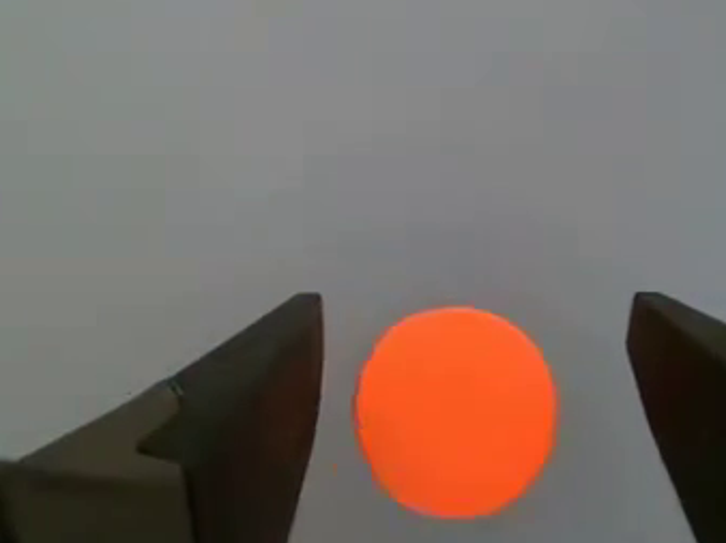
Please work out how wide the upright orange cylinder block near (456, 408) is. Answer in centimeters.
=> Around 2.8 centimeters
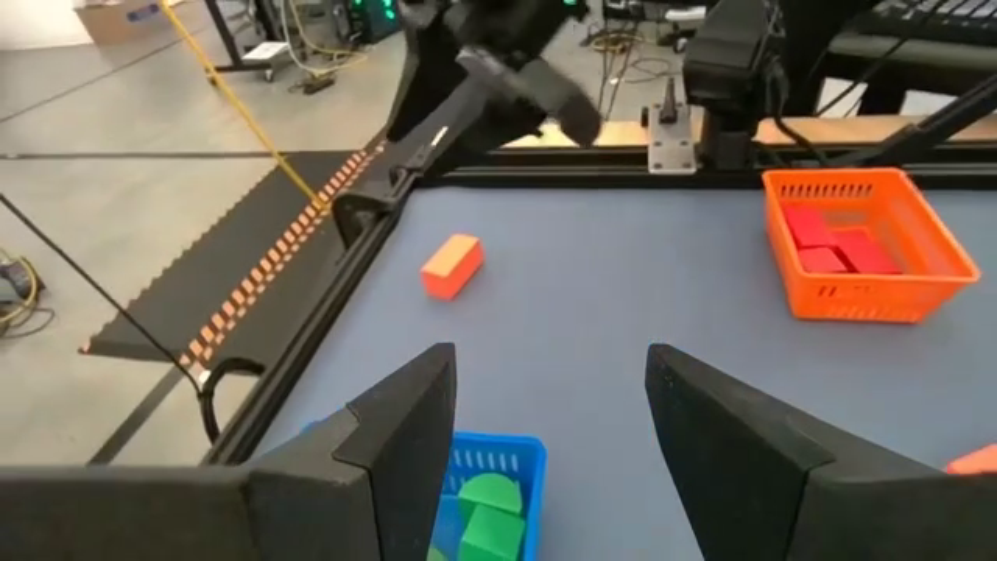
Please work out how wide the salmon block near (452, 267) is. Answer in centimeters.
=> Around 4.3 centimeters
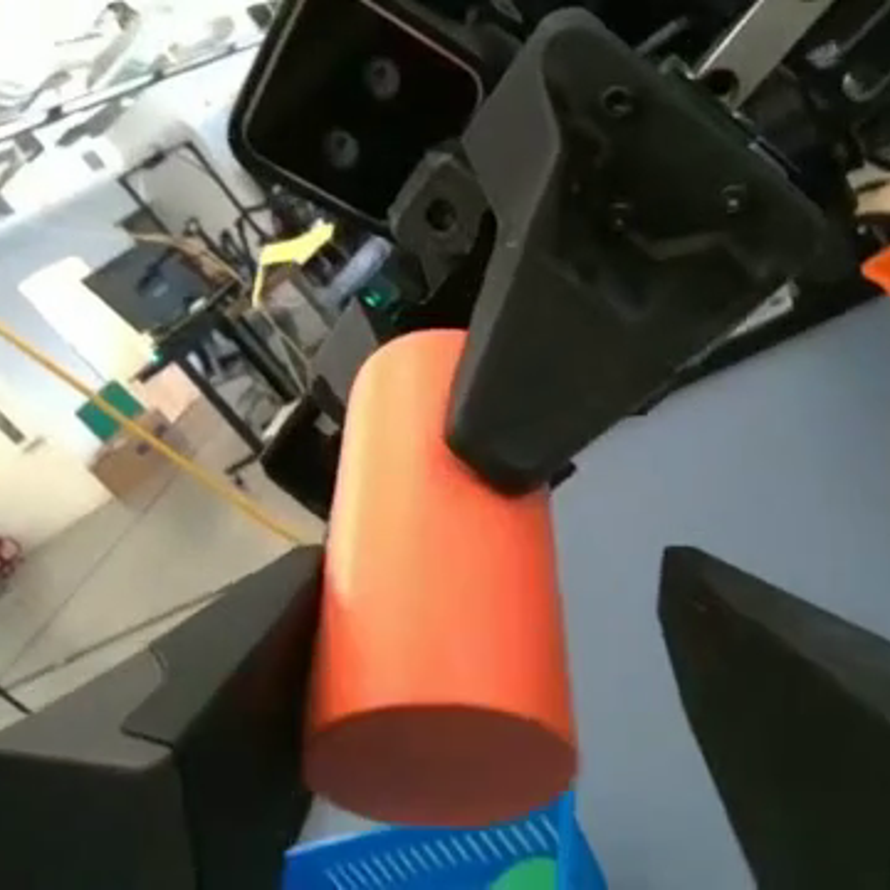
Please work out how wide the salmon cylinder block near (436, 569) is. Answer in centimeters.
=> Around 2.8 centimeters
